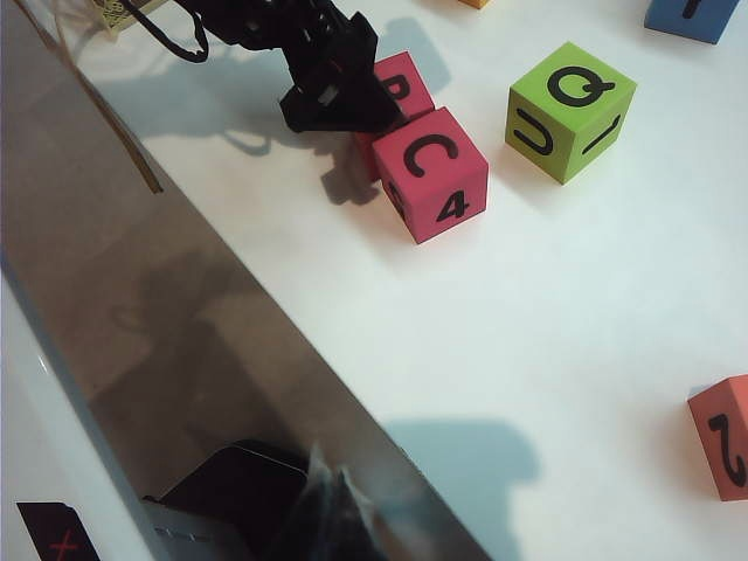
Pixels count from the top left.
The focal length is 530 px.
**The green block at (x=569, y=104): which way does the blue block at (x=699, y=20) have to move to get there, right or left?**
left

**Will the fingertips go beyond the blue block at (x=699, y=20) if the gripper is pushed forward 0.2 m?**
Nope.

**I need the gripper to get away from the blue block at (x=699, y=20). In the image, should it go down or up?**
down

